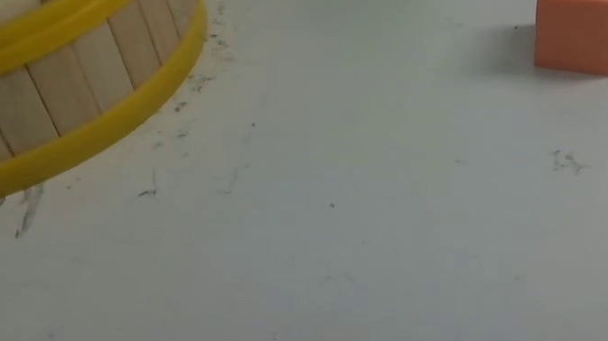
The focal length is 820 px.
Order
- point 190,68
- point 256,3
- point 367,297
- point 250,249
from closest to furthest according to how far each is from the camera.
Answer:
point 367,297 < point 250,249 < point 190,68 < point 256,3

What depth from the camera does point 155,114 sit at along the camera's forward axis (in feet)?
1.19

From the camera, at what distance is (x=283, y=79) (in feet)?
1.20

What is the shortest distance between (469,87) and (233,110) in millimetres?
101

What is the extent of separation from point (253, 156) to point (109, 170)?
60 millimetres

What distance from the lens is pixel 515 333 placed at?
0.807 ft

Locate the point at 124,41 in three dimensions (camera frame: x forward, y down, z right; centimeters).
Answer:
(33.6, -5.2, -7.2)

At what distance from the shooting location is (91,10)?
31.9 cm

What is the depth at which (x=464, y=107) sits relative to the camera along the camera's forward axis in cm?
32.7

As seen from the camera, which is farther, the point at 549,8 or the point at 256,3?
the point at 256,3

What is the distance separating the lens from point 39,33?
30.9cm

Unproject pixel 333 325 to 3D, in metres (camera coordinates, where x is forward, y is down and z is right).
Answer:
(0.262, 0.050, 0.010)

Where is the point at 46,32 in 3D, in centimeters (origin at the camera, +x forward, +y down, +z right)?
(31.0, -5.1, -9.4)

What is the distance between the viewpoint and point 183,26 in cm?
37.1

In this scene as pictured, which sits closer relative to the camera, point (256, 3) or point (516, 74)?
point (516, 74)

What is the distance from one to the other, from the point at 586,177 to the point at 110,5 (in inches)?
7.52

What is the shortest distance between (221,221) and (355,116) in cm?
7.2

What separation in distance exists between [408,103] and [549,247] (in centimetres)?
9.6

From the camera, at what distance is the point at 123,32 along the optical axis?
0.33 m

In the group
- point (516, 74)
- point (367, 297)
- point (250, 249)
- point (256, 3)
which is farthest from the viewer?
point (256, 3)

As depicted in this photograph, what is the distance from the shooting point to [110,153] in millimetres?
349

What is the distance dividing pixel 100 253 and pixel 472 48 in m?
0.18

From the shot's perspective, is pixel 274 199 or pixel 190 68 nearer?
pixel 274 199
